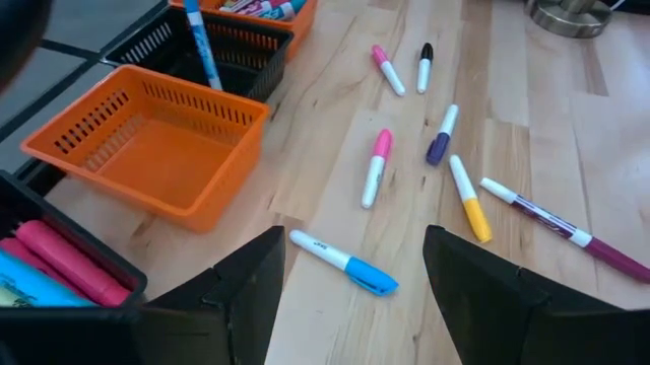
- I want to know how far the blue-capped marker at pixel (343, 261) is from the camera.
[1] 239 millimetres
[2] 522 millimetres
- [1]
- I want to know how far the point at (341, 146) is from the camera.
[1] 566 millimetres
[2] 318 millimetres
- [2]
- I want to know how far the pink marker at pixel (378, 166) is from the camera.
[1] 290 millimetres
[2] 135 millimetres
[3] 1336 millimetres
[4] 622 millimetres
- [1]
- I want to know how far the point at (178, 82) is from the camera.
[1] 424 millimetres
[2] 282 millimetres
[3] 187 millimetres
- [2]
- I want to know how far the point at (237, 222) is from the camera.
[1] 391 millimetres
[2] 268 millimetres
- [2]
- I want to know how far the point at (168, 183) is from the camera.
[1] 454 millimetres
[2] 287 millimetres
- [2]
